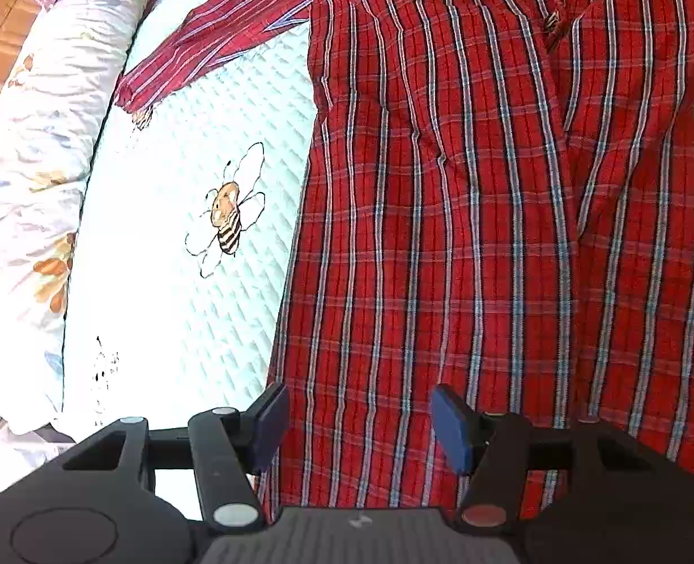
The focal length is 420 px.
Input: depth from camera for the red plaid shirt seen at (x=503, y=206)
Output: 8.3 in or so.
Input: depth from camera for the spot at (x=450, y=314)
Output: 8.9 in or so.
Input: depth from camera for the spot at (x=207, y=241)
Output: 16.7 in or so.
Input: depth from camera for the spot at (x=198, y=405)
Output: 15.4 in or so.
